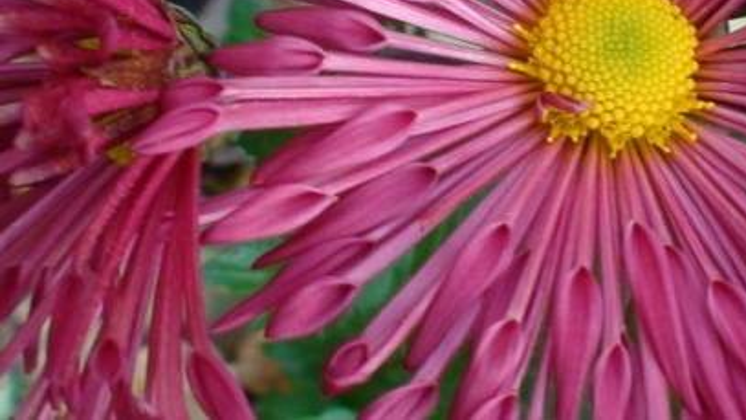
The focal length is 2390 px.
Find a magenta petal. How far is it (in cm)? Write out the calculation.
Pixel: (343, 145)
Endpoints: (259, 182), (415, 116)
Size in the image = sqrt((415 - 259)**2 + (182 - 116)**2) = 169 px
Real size ~ 1.5 cm
Distance from the camera = focal length * real size / size in the image = 2390 * 1.5 / 169 = 21.2 cm
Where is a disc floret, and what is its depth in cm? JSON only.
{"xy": [613, 59], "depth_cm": 24.4}
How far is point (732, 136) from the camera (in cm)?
25.0
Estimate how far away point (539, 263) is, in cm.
22.8
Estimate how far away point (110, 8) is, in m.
0.215
